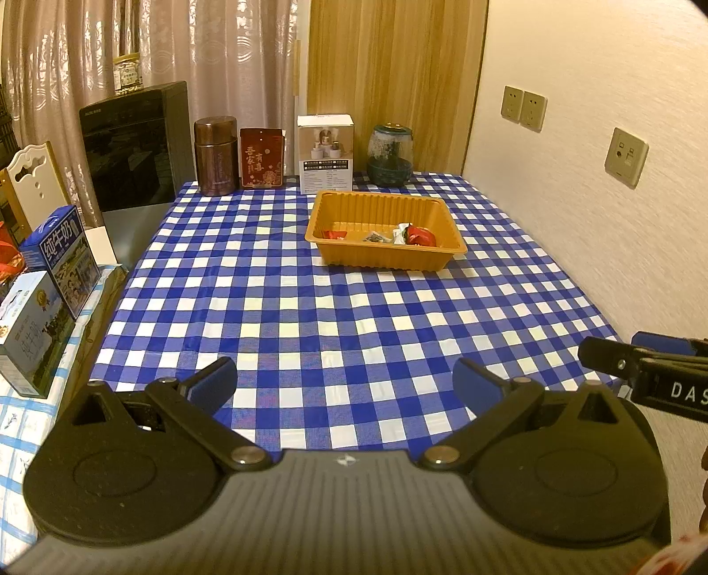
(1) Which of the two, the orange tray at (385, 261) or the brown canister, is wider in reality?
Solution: The orange tray
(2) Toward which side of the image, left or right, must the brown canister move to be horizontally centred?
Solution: Right
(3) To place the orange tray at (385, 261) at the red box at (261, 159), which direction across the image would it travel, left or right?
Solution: Left
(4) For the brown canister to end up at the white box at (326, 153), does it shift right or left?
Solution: Right
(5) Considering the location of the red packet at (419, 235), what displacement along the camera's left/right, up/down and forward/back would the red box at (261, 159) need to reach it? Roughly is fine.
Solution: 35 centimetres right, 21 centimetres down and 15 centimetres back
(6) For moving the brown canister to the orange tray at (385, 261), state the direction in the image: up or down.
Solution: Down
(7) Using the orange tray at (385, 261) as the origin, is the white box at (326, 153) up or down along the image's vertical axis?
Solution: Up
